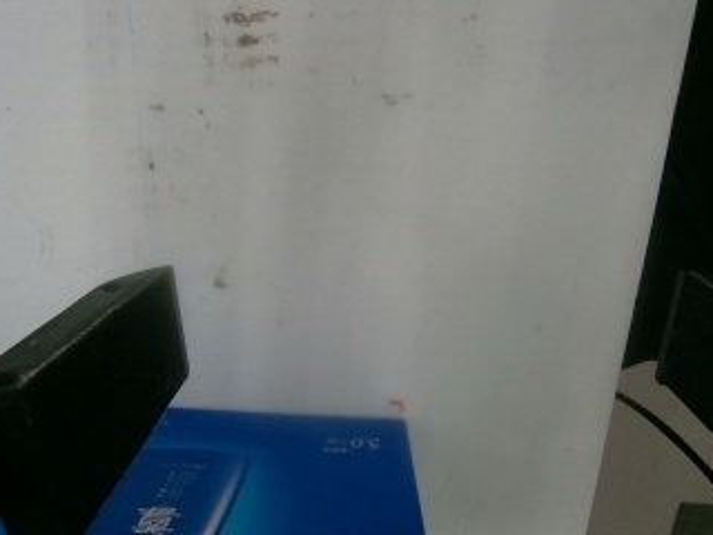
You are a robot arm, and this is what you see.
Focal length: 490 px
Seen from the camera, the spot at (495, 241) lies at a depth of 11.2 inches.
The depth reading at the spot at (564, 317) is 11.7 inches.
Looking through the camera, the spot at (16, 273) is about 11.3 inches away.
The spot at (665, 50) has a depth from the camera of 10.1 inches.
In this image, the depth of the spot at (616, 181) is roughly 10.8 inches.
